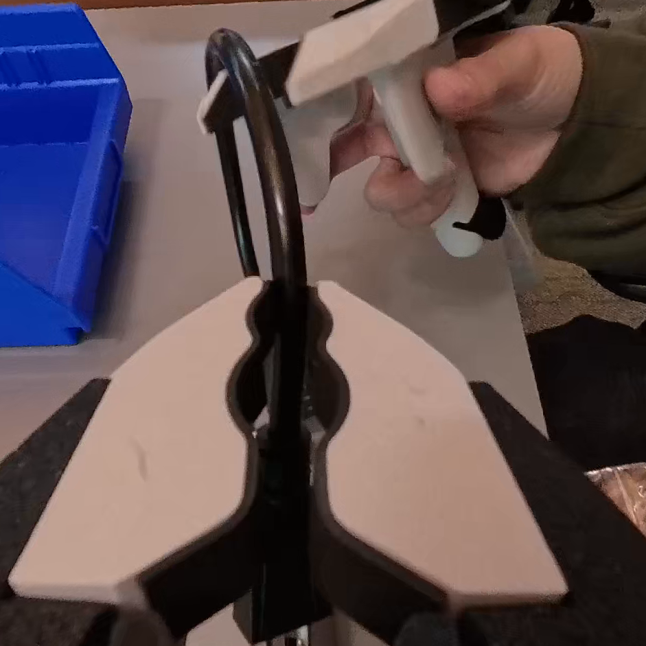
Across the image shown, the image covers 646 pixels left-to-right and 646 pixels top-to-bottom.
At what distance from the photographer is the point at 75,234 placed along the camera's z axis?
32.5cm

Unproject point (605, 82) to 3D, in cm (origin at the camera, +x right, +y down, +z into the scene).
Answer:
(12.1, -10.5, 25.3)

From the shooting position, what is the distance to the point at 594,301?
47.57 inches

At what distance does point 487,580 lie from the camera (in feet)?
0.213

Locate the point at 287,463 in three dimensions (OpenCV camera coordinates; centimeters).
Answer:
(-0.9, 3.5, 13.7)

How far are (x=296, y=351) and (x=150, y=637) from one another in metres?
0.081

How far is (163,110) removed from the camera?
457 mm

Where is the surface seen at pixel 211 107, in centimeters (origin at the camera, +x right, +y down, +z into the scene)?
(-3.6, -6.8, 17.4)

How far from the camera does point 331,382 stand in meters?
0.097

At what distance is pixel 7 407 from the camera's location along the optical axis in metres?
0.320

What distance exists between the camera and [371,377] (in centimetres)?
9.5

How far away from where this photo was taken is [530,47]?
22.9 cm

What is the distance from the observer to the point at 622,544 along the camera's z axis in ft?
0.231
